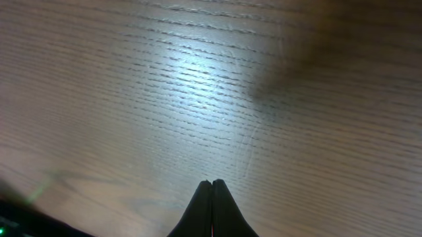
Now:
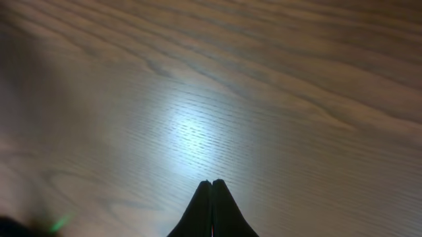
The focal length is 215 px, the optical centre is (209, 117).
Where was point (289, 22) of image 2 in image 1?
out of view
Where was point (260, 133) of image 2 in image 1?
[254, 47]
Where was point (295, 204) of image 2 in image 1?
[326, 180]
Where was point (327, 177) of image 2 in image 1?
[407, 132]
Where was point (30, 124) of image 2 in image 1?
out of view
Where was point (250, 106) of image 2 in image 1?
out of view
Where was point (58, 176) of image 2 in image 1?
out of view
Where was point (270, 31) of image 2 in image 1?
out of view
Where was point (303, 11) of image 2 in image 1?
out of view
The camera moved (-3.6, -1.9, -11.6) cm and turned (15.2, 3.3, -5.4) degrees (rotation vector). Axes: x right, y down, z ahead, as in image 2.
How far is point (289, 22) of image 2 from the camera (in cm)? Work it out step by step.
Same point in image 1: out of view, so can't triangulate
Estimated depth ≈ 17.3 cm
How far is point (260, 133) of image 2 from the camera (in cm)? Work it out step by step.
Same point in image 1: (254, 47)
Lens distortion: small
Corrected for the turn = (254, 47) rotated by (-15.2, -3.3, 5.4) degrees = (243, 110)
Shift in y = 110 - 133 = -23 px
Pixels from centre = 110 - 117 = -7 px
Depth = (focal length * move down - pixels from centre * move ahead) / shift = (215 * (-1.9) - (-7) * (-11.6)) / (-23) = (-408.5 - 81.2) / (-23) = -489.7 / (-23) = 21.3 cm
